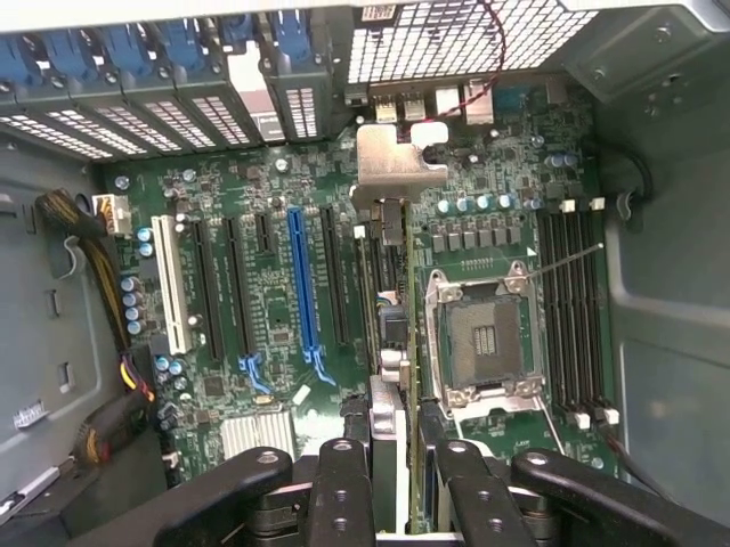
<question>Length of the straight line joining the motherboard seen at (272, 295) and the CPU socket seen at (485, 359)? Roughly is fine. Spell it out.</question>
<answer>one hundred forty-eight millimetres</answer>
<question>Tell me the width of the CPU socket seen at (485, 359) in the real world. Roughly is fine. Spell it out.</question>
<answer>seventy-seven millimetres</answer>
<question>The CPU socket seen at (485, 359) is how far from the camera? Roughly is fine. Spell it out.</question>
<answer>three hundred two millimetres</answer>
<question>Quick one: depth of the motherboard seen at (272, 295)? Roughly is fine. Spell it out.</question>
<answer>two hundred ninety millimetres</answer>
